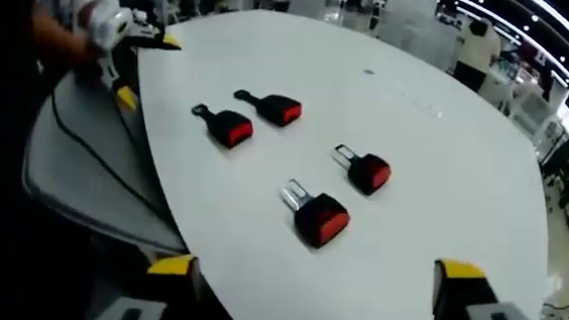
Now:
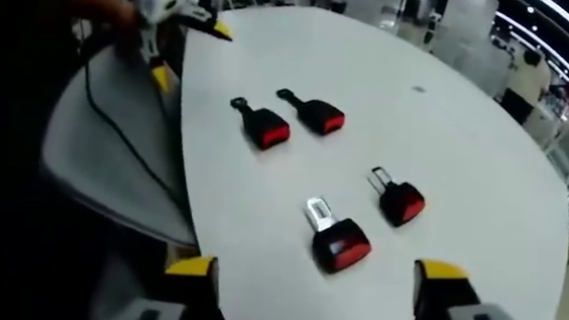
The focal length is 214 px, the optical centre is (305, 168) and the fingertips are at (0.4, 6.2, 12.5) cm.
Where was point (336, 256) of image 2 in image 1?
[319, 230]
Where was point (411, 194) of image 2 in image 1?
[375, 163]
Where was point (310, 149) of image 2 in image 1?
[273, 140]
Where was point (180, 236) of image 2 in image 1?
[163, 238]
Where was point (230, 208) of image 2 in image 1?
[208, 205]
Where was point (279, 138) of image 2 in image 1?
[244, 135]
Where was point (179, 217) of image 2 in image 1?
[159, 222]
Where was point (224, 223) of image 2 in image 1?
[205, 220]
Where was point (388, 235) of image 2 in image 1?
[362, 203]
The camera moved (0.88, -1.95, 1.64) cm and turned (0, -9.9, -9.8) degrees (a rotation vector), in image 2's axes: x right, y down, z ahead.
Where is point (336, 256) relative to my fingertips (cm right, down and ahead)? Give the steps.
In image 1: (319, 230)
Lens distortion: too large to triangulate
Estimated depth ≈ 19.6 cm
Right of the camera ≈ 3.1 cm
Down from the camera ≈ 8.7 cm
Offset = (right, down, depth) − fingertips = (3.1, 8.7, 19.6) − (0.4, 6.2, 12.5) = (2.7, 2.5, 7.1) cm
Would the fingertips close on that exact spot? no
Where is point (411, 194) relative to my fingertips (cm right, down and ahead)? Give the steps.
In image 1: (375, 163)
Lens distortion: too large to triangulate
Estimated depth ≈ 24.4 cm
Right of the camera ≈ 13.3 cm
Down from the camera ≈ 3.3 cm
Offset = (right, down, depth) − fingertips = (13.3, 3.3, 24.4) − (0.4, 6.2, 12.5) = (12.9, -2.9, 11.9) cm
Would the fingertips close on that exact spot? no
